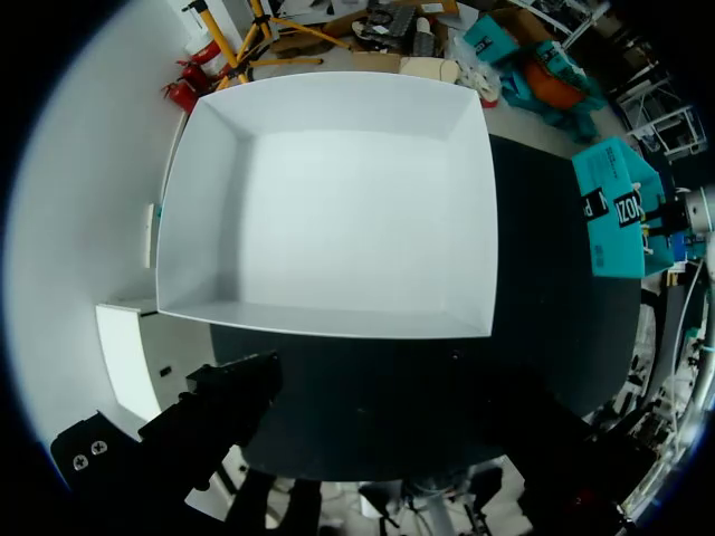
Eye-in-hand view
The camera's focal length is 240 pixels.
[request] Now determine: the surface at (245, 118) or the surface at (303, 76), which is farther from the camera?
[reply] The surface at (245, 118), I'd say.
[request] Hey, which is nearer the camera, the surface at (189, 197) or the surface at (320, 198)?
[reply] The surface at (189, 197) is closest.
[request] Where along the depth axis is the surface at (344, 418), counting from the camera? In centimeters, please.
[reply] Maybe 34.7 cm.
[request] The surface at (406, 340) closer than the surface at (398, 325)? (yes/no)
[reply] No.
